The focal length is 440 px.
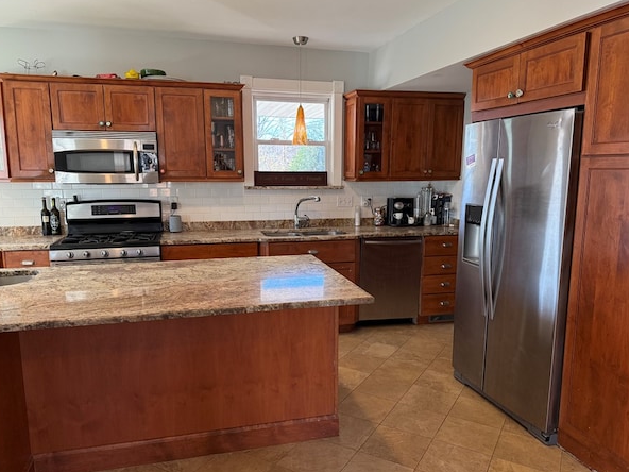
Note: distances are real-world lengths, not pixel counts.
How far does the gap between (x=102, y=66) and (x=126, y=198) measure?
3.84 ft

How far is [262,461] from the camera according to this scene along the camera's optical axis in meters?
2.21

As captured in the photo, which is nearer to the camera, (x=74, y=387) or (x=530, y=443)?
(x=74, y=387)

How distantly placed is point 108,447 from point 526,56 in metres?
3.02

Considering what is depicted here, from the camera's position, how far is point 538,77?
240 cm

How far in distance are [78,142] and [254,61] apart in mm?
1755

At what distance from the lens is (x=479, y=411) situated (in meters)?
2.73

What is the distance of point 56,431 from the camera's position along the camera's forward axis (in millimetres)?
2054

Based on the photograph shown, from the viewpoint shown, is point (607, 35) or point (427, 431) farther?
point (427, 431)

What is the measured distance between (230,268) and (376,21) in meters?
2.42

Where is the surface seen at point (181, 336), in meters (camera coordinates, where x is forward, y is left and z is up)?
(2.13, 0.65, -0.49)

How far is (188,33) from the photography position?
3.87 meters

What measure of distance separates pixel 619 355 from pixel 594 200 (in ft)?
2.40

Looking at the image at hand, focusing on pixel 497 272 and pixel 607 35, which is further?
pixel 497 272

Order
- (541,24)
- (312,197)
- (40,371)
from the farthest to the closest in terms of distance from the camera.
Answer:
(312,197) → (541,24) → (40,371)

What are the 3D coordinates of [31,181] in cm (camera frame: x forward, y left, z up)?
(363, 236, 46)

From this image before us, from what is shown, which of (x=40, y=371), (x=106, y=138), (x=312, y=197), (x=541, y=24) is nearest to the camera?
(x=40, y=371)

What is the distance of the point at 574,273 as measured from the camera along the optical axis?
7.37 feet

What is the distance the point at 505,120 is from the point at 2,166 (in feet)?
12.4

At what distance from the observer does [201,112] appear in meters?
3.83

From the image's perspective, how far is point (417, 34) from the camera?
12.0 ft

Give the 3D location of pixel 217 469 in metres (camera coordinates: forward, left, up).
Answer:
(2.15, 0.48, -1.15)

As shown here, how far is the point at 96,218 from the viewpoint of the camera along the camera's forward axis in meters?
3.93
